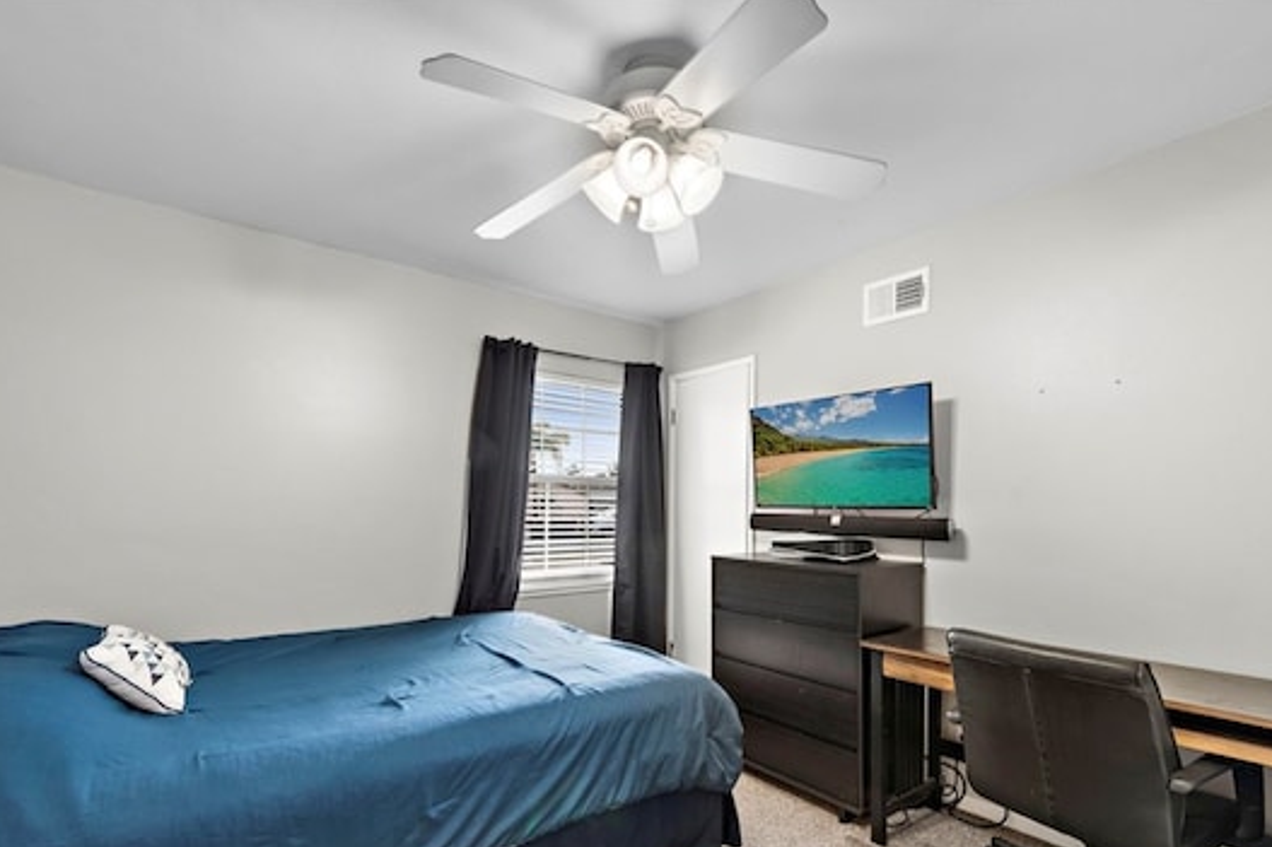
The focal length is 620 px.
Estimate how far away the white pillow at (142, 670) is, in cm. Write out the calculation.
Opposite edges: (79, 653), (186, 706)
True span ≈ 32.8 cm
Apparent span = √((186 - 79)² + (706 - 653)²) = 119 px
Depth = focal length · true span / apparent span = 620 · 32.8 / 119 = 170.9 cm
